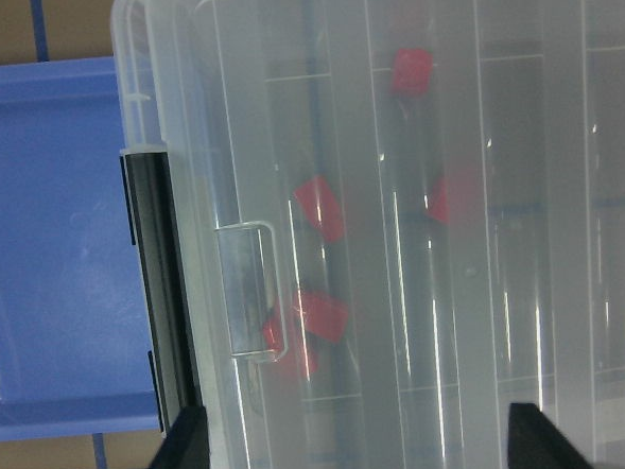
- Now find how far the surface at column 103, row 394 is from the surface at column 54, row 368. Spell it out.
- five centimetres
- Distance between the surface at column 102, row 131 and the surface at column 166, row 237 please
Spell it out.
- twenty-six centimetres
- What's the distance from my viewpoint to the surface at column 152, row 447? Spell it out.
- forty-eight centimetres
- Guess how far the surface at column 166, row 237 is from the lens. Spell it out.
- twenty-two centimetres
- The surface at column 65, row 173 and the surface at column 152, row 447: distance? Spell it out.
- twenty-seven centimetres
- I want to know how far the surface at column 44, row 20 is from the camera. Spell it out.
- forty-two centimetres
